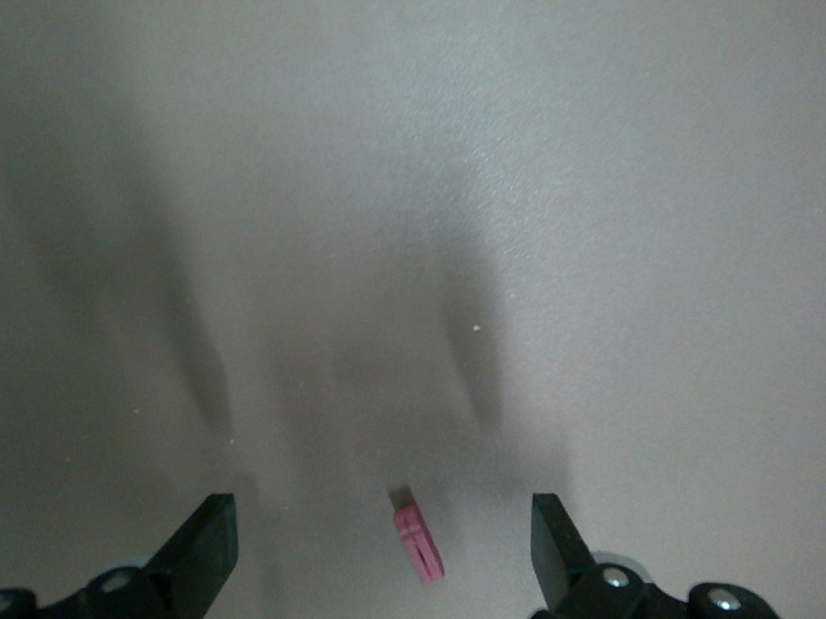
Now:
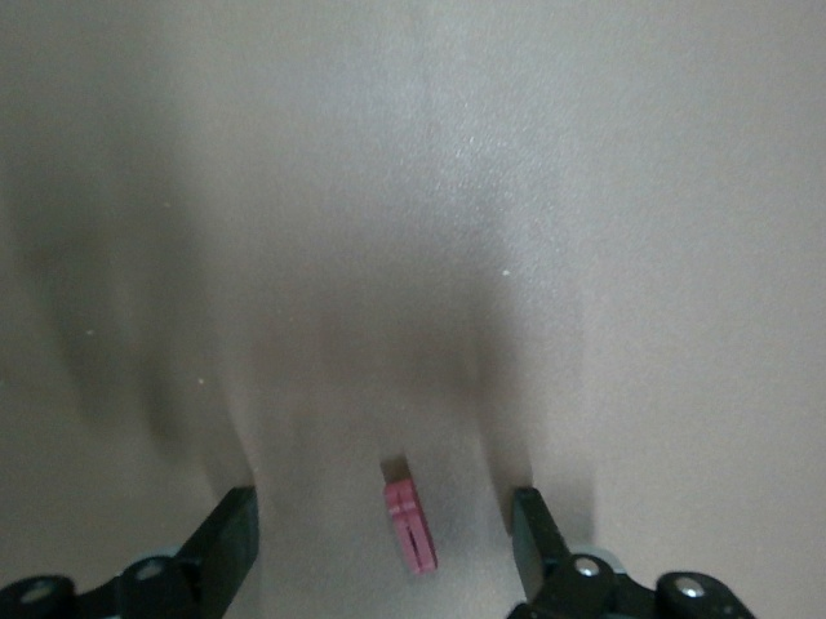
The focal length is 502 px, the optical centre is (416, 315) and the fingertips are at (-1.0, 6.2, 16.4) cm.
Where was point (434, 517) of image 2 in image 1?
[438, 531]
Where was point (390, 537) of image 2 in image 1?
[402, 553]
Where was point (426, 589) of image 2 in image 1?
[437, 594]
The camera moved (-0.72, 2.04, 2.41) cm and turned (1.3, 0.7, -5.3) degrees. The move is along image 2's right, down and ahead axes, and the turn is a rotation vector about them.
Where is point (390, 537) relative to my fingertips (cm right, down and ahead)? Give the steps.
In image 1: (402, 553)
Lens distortion: small
Corrected for the turn = (402, 553) rotated by (-1.3, -0.7, 5.3) degrees = (373, 565)
Disparity in y = 565 - 537 = 28 px
Pixels from centre = 565 - 315 = 250 px
Depth = (focal length × move down - pixels from centre × move ahead) / disparity = (502 × 2.04 - 250 × 2.41) / 28 = (1024.08 - 602.5) / 28 = 421.58 / 28 = 15.1 cm
Right of the camera = (x - centre x) × depth / focal length = (390 - 416) × 15.1 / 502 = -0.8 cm
Down from the camera = (y - centre y) × depth / focal length = (537 - 315) × 15.1 / 502 = 6.7 cm
From the fingertips = (right, down, depth) - fingertips = (-0.8, 6.7, 15.1) - (-1.0, 6.2, 16.4) = (0.2, 0.5, -1.3) cm
Between the fingers? yes
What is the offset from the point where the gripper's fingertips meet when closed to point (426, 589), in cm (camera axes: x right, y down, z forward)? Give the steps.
In image 1: (437, 594)
Lens distortion: small
Corrected for the turn = (437, 594) rotated by (-1.3, -0.7, 5.3) degrees = (404, 610)
Disparity in x = 404 - 426 = -22 px
Pixels from centre = 404 - 416 = -12 px
Depth = (focal length × move right - pixels from centre × move ahead) / disparity = (502 × (-0.72) - (-12) × 2.41) / (-22) = (-361.44 - (-28.92)) / (-22) = -332.52 / (-22) = 15.1 cm
Right of the camera ≈ 0.3 cm
Down from the camera ≈ 8.4 cm
From the fingertips = (right, down, depth) - fingertips = (0.3, 8.4, 15.1) - (-1.0, 6.2, 16.4) = (1.3, 2.2, -1.3) cm
Between the fingers? no
